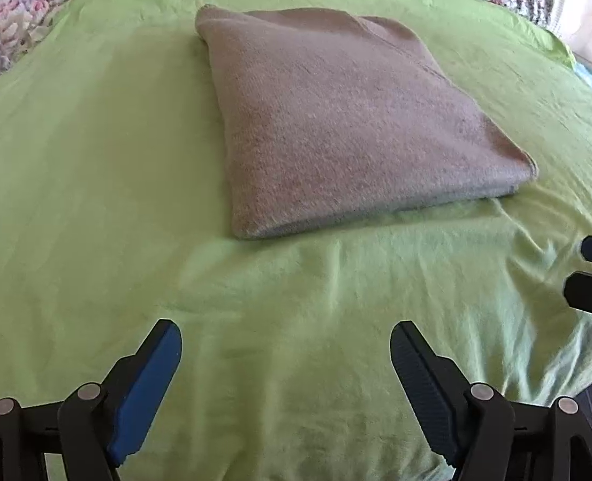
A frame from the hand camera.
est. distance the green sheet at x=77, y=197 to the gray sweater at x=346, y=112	19 cm
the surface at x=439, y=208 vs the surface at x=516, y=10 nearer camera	the surface at x=439, y=208
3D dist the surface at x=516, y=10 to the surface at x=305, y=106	95 cm
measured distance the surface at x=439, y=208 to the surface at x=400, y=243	4 cm
